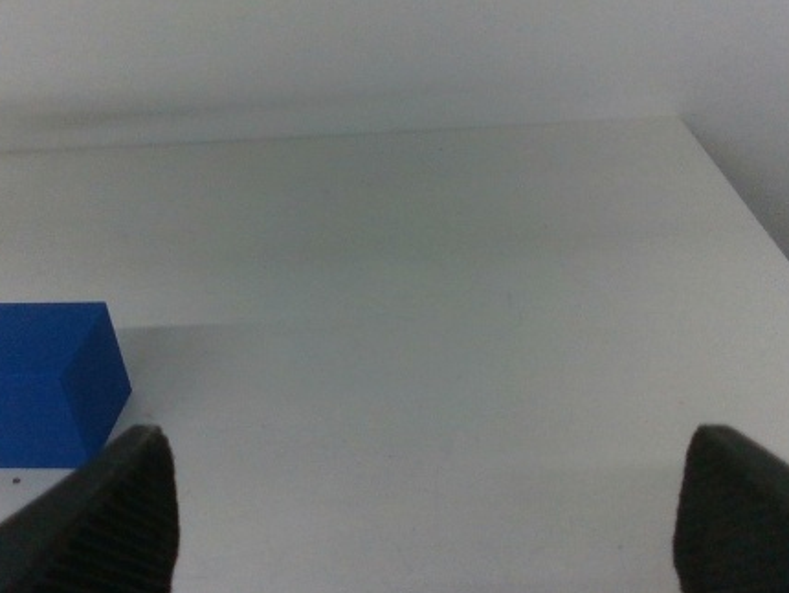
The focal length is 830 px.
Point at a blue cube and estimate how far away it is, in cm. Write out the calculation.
Position in the image: (35, 380)
Edge pixels: (34, 303), (34, 467)
Apparent size = 467 - 303 = 164 px
Physical size ≈ 6.7 cm
Depth = focal length · physical size / apparent size = 830 · 6.7 / 164 = 33.9 cm
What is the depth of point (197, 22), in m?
0.59
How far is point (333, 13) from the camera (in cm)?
58.3
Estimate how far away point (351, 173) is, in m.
0.57
